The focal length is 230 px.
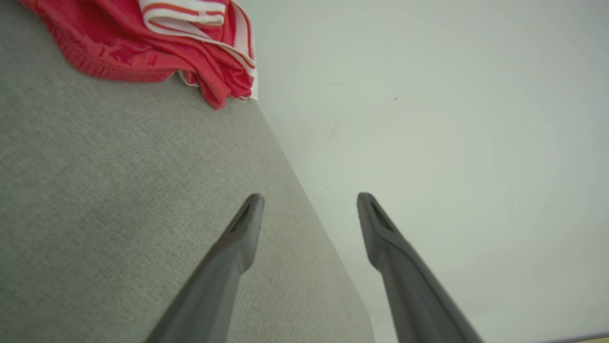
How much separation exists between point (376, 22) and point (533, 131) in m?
0.466

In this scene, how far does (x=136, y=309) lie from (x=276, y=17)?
529mm

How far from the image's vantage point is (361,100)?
0.554 metres

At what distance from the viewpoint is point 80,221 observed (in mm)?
109

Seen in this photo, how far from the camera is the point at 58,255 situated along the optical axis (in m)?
0.097

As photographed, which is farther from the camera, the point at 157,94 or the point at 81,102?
the point at 157,94

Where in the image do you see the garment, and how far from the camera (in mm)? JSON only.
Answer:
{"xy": [157, 43], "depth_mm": 158}

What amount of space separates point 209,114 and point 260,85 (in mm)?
350

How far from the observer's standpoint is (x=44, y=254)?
0.093 metres

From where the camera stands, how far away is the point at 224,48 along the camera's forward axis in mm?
196

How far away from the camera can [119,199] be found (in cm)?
12.8

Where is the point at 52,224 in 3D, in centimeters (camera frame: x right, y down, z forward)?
(-11.2, 2.7, 9.9)

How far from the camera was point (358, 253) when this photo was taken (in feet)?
2.704

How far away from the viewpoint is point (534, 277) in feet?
2.645

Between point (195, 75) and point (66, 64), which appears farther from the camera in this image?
point (195, 75)

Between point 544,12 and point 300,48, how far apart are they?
48.8cm

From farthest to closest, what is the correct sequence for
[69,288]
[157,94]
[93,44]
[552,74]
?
[552,74]
[157,94]
[93,44]
[69,288]

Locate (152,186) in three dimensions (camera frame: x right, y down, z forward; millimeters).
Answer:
(-97, 14, 149)
